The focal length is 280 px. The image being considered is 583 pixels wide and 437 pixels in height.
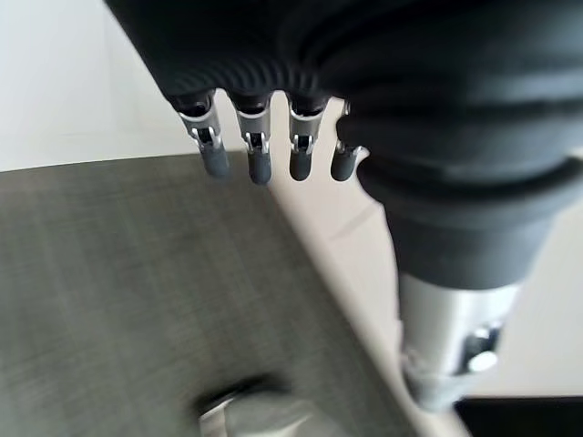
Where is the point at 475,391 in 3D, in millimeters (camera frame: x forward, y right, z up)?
(514, 320, -280)

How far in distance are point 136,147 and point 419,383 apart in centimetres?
81.2

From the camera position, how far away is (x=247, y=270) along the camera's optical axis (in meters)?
0.69

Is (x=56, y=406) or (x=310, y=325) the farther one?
(x=310, y=325)

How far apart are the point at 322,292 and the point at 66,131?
668 mm

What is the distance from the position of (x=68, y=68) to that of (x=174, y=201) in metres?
0.31

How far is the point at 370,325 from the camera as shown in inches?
28.54

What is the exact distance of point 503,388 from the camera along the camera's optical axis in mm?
470

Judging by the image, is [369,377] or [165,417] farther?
[369,377]

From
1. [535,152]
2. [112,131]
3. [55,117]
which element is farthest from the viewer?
[112,131]

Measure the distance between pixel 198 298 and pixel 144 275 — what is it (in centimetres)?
12.2

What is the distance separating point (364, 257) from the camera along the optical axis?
672 mm

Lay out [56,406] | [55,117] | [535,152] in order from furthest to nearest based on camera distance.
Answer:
1. [55,117]
2. [56,406]
3. [535,152]

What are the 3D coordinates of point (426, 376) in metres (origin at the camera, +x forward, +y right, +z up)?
(0.060, 0.027, -0.030)

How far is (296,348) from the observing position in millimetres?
645

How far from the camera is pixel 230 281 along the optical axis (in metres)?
0.67

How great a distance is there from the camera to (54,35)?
0.44 m

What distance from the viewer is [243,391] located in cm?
57.1

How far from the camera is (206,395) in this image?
54.8 cm

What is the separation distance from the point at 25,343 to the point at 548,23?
0.71 meters

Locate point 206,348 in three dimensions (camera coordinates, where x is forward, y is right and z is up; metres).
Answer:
(0.585, -0.188, -0.231)

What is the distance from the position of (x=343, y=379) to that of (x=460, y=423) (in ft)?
0.77

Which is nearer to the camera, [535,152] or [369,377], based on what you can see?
[535,152]
